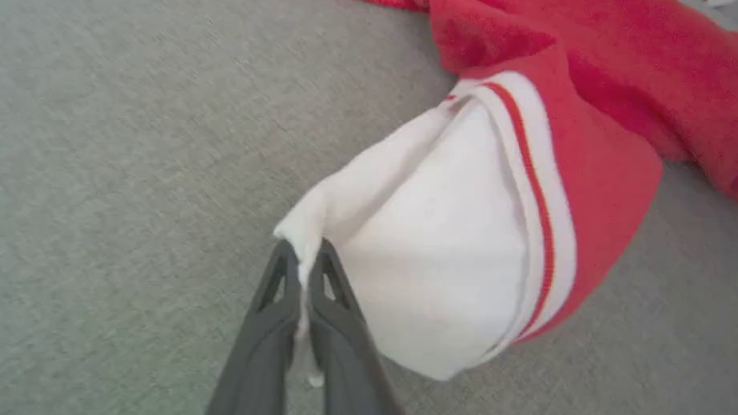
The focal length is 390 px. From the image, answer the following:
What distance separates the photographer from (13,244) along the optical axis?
112 mm

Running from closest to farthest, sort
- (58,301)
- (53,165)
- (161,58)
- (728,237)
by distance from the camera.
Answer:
(58,301) < (53,165) < (161,58) < (728,237)

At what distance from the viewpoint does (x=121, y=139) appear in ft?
0.468

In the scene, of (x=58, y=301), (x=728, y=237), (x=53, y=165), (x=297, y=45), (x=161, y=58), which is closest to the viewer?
(x=58, y=301)

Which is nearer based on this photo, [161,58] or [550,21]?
[161,58]

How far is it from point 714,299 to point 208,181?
243mm

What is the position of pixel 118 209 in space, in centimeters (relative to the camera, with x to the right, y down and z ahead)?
(-8.7, 0.1, 12.8)

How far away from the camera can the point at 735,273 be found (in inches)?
8.78

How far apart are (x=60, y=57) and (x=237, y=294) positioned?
0.138 meters

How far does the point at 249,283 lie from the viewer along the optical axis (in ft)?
0.424

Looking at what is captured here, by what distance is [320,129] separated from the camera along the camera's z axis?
172 millimetres

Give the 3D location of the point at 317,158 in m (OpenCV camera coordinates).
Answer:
(-0.022, -0.020, 0.163)

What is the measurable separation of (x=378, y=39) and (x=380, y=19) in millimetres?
21

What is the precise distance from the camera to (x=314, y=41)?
205 millimetres

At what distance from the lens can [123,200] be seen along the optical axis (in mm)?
130

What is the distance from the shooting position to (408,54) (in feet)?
0.718

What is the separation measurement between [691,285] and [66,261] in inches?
10.48

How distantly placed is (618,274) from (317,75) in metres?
0.165

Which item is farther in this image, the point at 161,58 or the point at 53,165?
the point at 161,58

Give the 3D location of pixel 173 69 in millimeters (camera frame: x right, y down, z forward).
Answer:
(-89, -63, 169)

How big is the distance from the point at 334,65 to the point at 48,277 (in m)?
0.152

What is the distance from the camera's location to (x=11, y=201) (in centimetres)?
11.9

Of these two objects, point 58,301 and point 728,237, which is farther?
point 728,237
